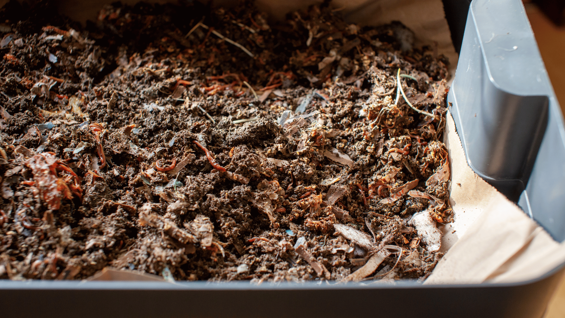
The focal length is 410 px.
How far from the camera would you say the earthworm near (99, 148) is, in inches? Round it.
Around 12 in.
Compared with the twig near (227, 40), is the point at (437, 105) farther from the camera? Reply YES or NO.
NO.
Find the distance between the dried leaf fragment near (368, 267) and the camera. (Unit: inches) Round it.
Depth: 11 in.
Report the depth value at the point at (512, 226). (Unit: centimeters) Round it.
24 cm or so.
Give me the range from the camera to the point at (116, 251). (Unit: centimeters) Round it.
26 cm.
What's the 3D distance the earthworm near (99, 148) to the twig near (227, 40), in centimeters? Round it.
It's about 18 cm.
